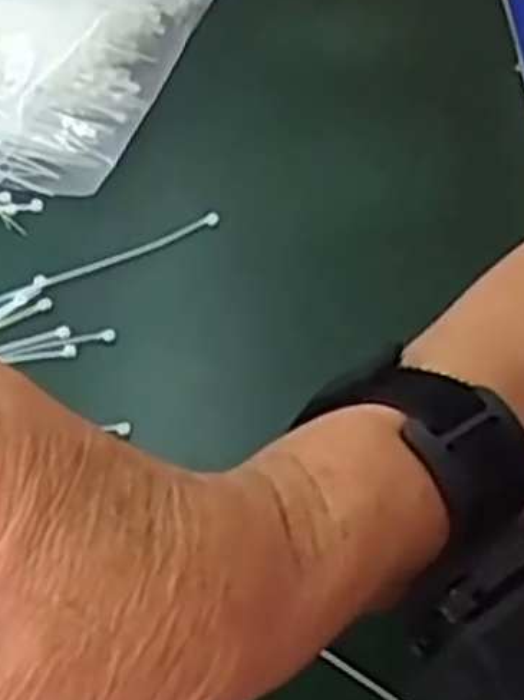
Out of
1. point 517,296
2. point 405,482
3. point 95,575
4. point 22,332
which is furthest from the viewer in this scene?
point 22,332

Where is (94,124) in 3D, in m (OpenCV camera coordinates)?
(-0.073, -0.099, 0.463)

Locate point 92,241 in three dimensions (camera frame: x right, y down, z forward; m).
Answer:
(-0.070, -0.044, 0.436)

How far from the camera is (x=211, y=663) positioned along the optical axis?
221 millimetres

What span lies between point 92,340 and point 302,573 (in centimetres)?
18.8

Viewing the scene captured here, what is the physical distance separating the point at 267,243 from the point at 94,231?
0.072m

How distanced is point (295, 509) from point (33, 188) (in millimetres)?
245

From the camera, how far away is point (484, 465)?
0.286 metres

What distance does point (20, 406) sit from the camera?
213mm

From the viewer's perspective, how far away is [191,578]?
0.219 meters

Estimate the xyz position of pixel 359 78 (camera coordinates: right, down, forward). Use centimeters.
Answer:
(4.5, -12.7, 50.4)

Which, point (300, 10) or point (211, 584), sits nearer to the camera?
point (211, 584)

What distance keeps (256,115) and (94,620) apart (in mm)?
315

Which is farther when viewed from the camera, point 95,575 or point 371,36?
point 371,36

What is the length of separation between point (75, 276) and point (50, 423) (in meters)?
0.216

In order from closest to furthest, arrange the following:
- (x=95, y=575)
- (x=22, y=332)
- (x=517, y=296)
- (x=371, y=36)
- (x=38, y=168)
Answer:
(x=95, y=575) → (x=517, y=296) → (x=22, y=332) → (x=38, y=168) → (x=371, y=36)

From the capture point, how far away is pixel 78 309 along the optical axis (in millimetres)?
417

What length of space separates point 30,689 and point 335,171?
314 mm

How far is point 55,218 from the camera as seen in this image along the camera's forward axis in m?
0.439

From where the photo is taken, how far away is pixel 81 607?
207 mm

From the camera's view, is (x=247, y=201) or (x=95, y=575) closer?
(x=95, y=575)

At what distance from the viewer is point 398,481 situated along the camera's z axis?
0.876 feet

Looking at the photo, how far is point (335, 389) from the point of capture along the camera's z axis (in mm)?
299
